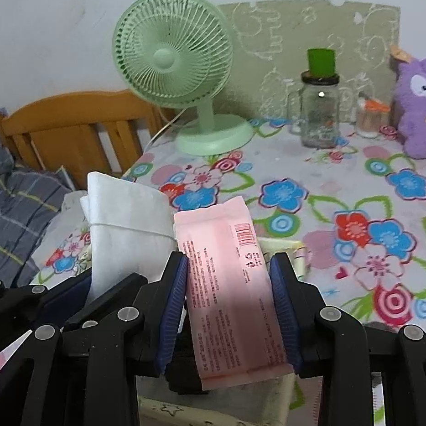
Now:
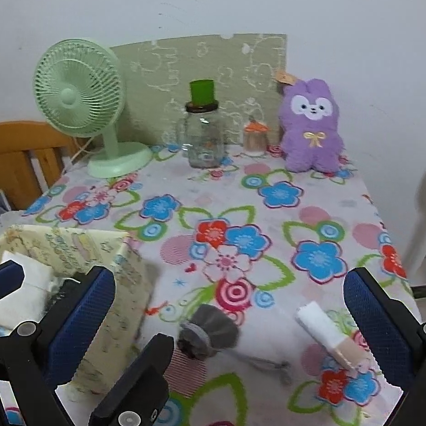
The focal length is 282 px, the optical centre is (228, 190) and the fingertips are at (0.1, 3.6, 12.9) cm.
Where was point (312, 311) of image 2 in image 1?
out of view
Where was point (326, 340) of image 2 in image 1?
out of view
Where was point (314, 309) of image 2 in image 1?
out of view
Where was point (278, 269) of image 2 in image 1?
out of view
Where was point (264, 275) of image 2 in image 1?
[418, 280]
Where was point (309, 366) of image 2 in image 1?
out of view
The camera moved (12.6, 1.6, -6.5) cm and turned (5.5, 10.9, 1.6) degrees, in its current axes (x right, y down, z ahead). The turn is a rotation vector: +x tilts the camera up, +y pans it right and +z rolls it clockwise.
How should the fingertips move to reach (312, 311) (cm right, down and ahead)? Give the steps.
Match in image 1: out of view, so can't triangulate
Depth by eye ≈ 27.9 cm
Right of the camera ≈ 9.2 cm
Down from the camera ≈ 13.3 cm
From the fingertips = (right, down, depth) - fingertips = (9.2, 13.3, 27.9) - (0.1, 3.6, 12.9) = (9.1, 9.7, 15.0) cm
Between the fingers? no
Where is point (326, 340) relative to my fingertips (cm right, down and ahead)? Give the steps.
Match in image 1: out of view, so can't triangulate
Depth by eye ≈ 25.0 cm
Right of the camera ≈ 10.2 cm
Down from the camera ≈ 15.7 cm
From the fingertips = (right, down, depth) - fingertips = (10.2, 15.7, 25.0) - (0.1, 3.6, 12.9) = (10.1, 12.1, 12.1) cm
Between the fingers? no
